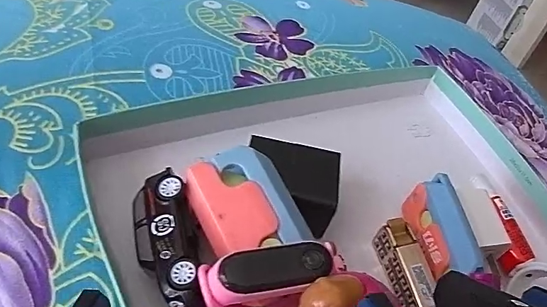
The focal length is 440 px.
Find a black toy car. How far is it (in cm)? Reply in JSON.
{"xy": [169, 242], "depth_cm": 18.0}
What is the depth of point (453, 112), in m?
0.33
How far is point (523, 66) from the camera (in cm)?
159.0
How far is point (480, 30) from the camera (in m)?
1.56
